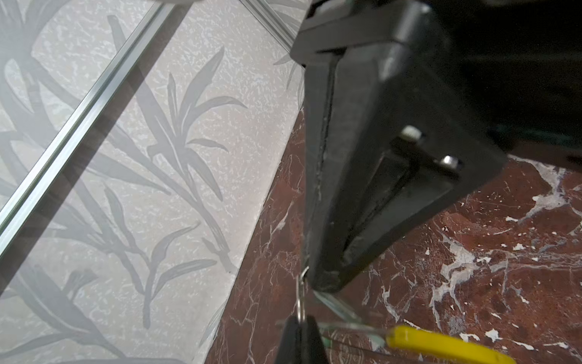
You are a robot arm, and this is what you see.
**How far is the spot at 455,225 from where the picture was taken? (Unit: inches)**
around 11.6 in

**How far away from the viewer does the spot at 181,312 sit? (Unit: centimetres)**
around 56.3 cm

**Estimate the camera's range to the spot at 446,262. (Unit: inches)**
around 11.2 in

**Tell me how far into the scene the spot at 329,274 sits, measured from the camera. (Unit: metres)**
around 0.096 m

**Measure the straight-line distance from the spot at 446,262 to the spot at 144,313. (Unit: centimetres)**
around 54.8 cm

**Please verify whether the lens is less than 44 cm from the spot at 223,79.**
no

